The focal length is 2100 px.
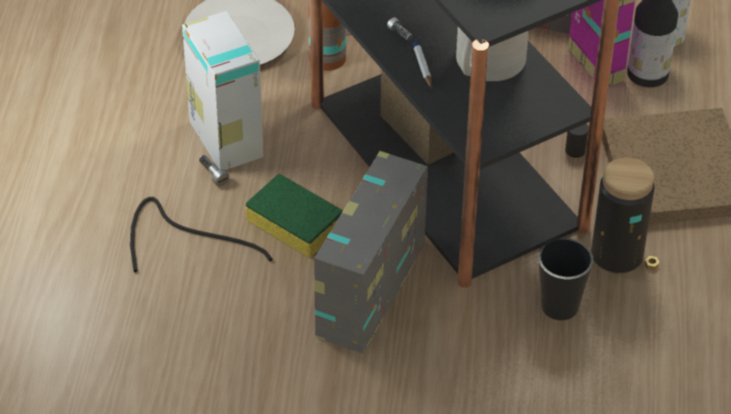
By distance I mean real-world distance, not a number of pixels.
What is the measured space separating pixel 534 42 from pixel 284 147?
0.411 m

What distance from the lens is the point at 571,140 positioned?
9.273ft

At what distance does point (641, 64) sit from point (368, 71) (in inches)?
15.01

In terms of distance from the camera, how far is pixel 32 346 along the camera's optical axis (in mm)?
2618

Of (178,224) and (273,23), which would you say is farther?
(273,23)

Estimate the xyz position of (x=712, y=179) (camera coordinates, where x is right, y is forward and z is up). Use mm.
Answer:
(460, 2790, 36)

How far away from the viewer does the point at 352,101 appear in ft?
9.529

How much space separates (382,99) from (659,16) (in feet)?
1.289

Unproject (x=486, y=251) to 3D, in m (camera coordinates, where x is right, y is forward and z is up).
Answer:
(0.157, 2.719, -0.057)

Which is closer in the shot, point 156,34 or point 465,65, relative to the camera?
point 465,65

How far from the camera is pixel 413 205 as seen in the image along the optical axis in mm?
2620

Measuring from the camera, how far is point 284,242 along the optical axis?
2.735 m

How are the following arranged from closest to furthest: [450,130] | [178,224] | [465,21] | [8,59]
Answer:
1. [465,21]
2. [450,130]
3. [178,224]
4. [8,59]

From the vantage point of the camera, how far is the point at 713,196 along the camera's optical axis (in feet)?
9.087

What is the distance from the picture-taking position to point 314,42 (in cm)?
281.6

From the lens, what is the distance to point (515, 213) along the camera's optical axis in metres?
2.765

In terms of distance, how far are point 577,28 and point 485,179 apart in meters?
0.288
